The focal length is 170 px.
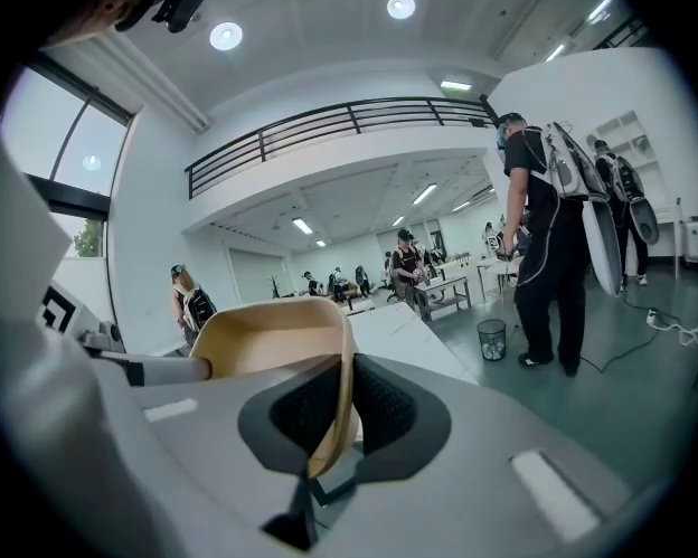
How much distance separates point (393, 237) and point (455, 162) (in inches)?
122.83

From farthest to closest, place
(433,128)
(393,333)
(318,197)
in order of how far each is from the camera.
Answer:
(318,197), (433,128), (393,333)

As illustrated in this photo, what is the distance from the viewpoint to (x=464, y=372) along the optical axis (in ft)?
0.878

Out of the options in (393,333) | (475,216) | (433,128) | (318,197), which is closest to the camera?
(393,333)

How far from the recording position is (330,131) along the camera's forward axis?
2.186 meters

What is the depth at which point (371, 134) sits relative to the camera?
1.990 metres

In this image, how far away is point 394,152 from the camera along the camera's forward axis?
2.025 metres

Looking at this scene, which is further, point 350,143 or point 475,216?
point 475,216

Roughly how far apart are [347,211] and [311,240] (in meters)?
1.573

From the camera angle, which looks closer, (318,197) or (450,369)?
(450,369)

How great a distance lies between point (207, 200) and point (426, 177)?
4445mm

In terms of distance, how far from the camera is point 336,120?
2137 mm

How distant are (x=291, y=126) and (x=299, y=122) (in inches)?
5.93

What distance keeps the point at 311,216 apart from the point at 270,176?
2.119 metres

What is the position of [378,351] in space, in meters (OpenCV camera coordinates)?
(0.086, 0.214, 0.471)

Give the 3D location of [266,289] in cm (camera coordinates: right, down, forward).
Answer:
(-251.9, 31.4, 490.5)

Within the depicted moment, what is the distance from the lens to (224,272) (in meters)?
3.255

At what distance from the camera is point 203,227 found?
108.73 inches

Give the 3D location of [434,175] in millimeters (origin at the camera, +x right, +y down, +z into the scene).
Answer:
(2001, -2441, 3331)

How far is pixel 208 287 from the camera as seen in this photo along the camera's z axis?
2715 millimetres

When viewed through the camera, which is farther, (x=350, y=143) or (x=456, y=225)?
(x=456, y=225)

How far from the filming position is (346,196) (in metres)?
3.615

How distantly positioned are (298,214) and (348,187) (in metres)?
1.401
